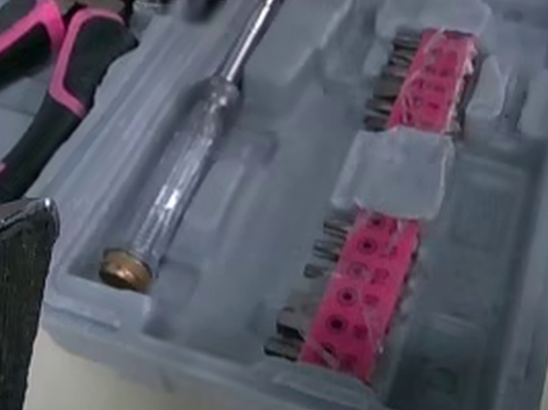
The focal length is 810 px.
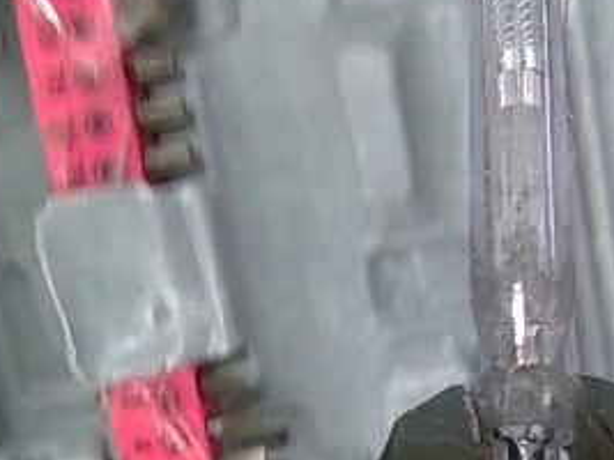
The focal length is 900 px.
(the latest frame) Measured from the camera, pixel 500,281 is 3.9in away.
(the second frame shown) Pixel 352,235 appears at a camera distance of 6.0in.
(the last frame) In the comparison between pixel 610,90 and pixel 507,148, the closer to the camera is pixel 507,148.
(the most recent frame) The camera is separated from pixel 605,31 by 5.4in.
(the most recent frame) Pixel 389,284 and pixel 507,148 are 2.0in apart.
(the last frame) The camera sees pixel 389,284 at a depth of 5.9in.
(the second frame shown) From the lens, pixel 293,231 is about 6.1in away.
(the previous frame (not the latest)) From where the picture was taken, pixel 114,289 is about 7.5in away.
